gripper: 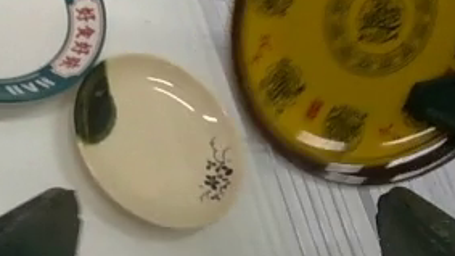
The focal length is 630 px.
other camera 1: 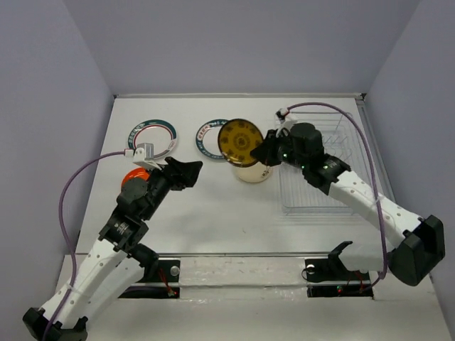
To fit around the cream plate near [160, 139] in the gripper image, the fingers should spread 5.9 inches.
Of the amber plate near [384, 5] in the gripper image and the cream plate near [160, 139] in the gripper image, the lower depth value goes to the amber plate.
